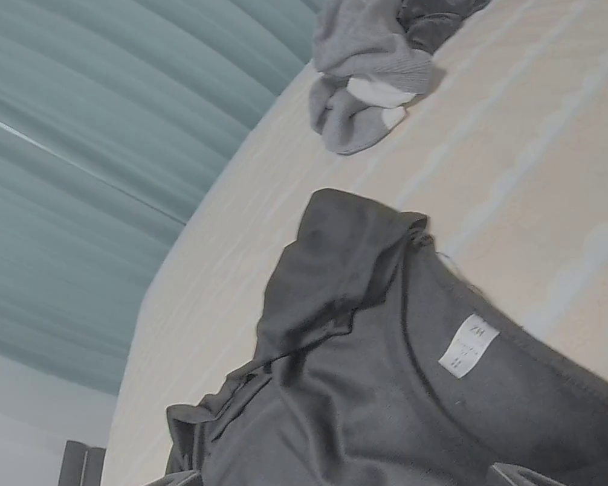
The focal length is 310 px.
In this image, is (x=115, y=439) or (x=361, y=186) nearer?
(x=361, y=186)

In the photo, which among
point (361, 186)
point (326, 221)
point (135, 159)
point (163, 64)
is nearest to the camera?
point (326, 221)

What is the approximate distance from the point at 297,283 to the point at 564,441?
0.210 meters

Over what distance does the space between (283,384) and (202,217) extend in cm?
92.2

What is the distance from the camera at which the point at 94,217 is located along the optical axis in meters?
1.512

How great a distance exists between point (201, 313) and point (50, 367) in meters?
2.296

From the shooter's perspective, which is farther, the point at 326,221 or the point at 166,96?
the point at 166,96

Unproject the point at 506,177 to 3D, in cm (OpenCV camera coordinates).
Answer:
(13.1, -4.9, 18.4)

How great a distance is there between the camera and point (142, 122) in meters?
1.376

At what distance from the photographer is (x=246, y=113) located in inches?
57.48

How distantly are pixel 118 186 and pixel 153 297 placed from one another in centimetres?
69.2

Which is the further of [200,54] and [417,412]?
[200,54]

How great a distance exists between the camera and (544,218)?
0.148m

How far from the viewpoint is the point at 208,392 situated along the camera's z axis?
14.04 inches

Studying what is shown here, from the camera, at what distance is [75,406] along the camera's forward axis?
184.1 centimetres

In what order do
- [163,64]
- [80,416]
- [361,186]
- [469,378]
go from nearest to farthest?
1. [469,378]
2. [361,186]
3. [163,64]
4. [80,416]

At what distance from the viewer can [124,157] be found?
142.8cm

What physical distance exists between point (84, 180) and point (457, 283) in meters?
1.757

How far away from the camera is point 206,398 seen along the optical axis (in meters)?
0.328

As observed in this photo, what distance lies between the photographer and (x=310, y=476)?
169 mm

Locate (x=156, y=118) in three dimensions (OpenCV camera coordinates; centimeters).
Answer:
(-67.4, -58.9, 138.3)

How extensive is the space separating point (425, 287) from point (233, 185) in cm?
75.1

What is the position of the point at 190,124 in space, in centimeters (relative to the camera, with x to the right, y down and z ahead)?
(-52.3, -56.2, 143.0)
